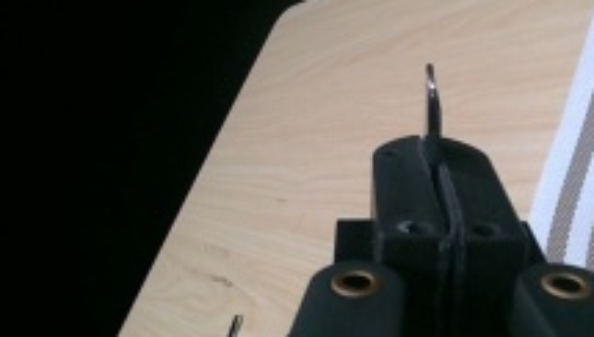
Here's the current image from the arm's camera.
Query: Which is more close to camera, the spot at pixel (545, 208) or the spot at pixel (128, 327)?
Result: Weighing the spot at pixel (545, 208) against the spot at pixel (128, 327) for camera distance, the nearer is the spot at pixel (545, 208).
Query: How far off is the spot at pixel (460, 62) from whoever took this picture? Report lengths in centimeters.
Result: From where the picture was taken, the spot at pixel (460, 62) is about 41.0 centimeters away.
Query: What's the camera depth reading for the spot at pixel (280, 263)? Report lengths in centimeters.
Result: Judging by eye, the spot at pixel (280, 263) is 47.8 centimeters from the camera.
